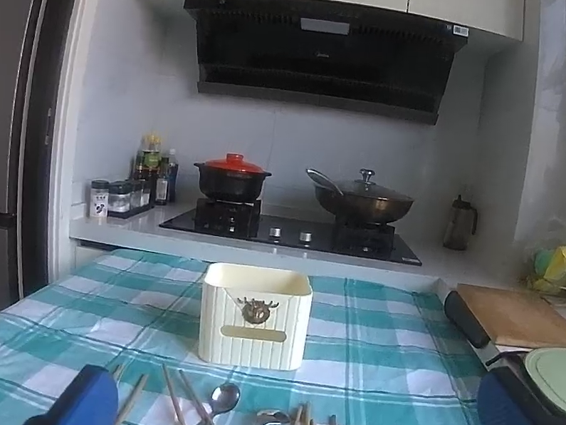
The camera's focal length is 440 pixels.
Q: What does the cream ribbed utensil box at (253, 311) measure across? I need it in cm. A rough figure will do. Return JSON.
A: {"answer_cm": 16}
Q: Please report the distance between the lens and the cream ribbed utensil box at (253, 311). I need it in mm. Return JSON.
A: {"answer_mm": 618}
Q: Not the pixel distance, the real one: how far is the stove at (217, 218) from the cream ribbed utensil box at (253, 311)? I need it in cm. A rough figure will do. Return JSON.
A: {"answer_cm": 76}
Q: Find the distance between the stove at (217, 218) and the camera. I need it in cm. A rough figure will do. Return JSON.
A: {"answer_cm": 133}
